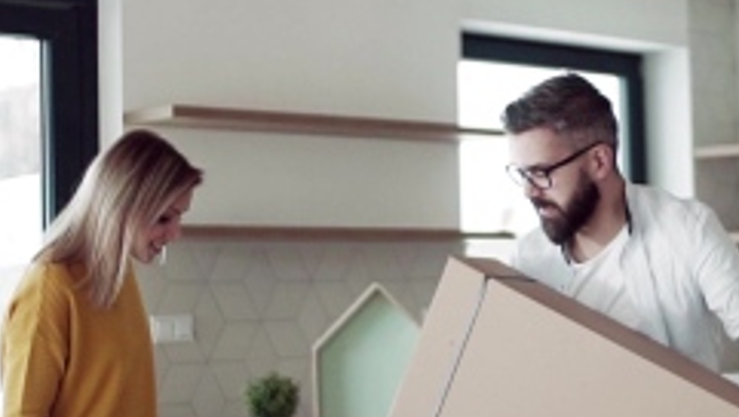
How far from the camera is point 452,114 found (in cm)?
567

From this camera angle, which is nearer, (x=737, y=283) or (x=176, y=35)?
(x=737, y=283)

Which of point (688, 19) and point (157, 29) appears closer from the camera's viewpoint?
point (157, 29)

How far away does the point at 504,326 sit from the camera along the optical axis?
2327mm

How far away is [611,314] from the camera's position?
267cm

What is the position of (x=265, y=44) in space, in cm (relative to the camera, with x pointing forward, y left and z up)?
(517, 31, 49)

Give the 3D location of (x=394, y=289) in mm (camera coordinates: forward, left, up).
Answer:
(5627, -81, -265)

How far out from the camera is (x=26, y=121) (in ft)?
15.8

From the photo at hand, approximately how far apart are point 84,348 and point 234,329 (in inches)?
89.2

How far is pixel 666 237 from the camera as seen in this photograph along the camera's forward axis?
262 cm

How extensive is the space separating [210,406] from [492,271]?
2.73m

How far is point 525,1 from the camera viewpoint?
19.6 feet

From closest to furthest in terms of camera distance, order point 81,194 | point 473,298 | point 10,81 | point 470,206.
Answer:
point 473,298, point 81,194, point 10,81, point 470,206

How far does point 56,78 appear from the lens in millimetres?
4837

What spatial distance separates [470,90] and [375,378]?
2175 mm

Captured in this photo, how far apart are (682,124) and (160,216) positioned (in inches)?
159

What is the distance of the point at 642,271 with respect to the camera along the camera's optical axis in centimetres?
264

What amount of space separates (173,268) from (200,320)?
18cm

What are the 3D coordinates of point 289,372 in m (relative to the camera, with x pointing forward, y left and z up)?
(5.23, 0.24, -0.49)

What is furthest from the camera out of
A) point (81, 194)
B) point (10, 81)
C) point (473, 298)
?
point (10, 81)

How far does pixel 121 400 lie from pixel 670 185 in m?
4.17

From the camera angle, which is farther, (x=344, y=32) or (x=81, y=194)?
(x=344, y=32)

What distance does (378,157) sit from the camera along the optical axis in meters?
5.51
